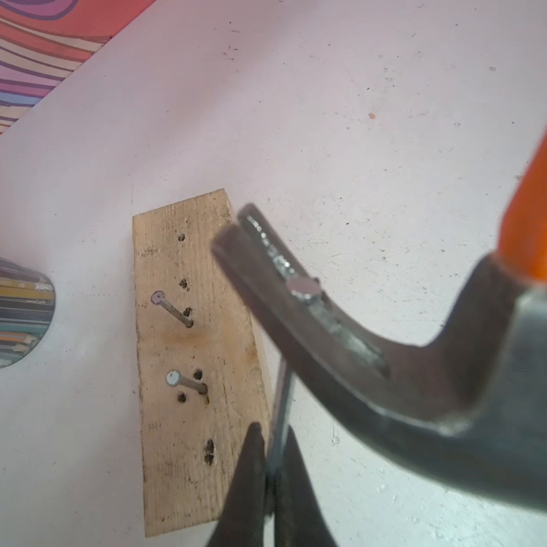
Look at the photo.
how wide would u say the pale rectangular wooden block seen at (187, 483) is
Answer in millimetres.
80 mm
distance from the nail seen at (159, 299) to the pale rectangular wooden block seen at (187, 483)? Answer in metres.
0.098 m
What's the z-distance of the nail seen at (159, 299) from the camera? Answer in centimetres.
16.6 cm
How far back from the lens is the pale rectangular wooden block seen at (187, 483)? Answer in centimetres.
17.1 cm
